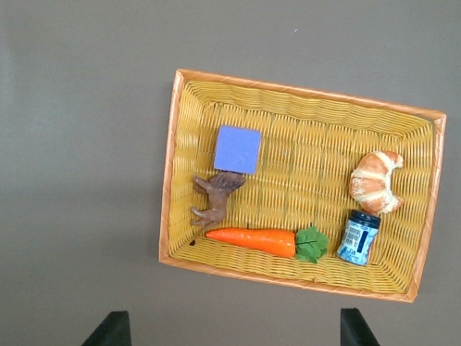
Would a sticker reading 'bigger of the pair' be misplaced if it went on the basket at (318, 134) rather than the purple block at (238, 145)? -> No
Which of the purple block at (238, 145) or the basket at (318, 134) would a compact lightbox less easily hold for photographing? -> The basket
